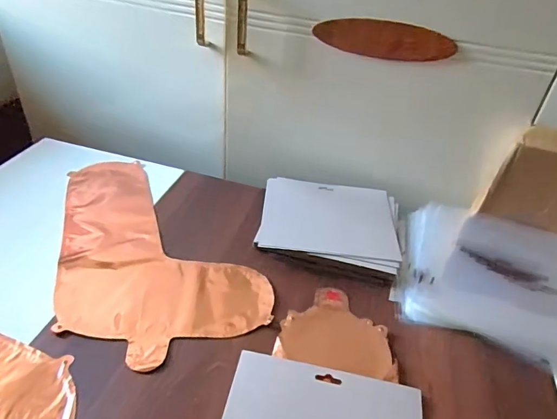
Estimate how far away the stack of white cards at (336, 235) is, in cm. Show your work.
Endpoints: (259, 224), (401, 255)
Actual span: about 22.0 cm
Span in pixels = sqrt((401 - 259)^2 + (255 - 224)^2) = 145 px
Focal length: about 420 px
Depth = focal length * actual span / span in pixels = 420 * 22.0 / 145 = 63.7 cm
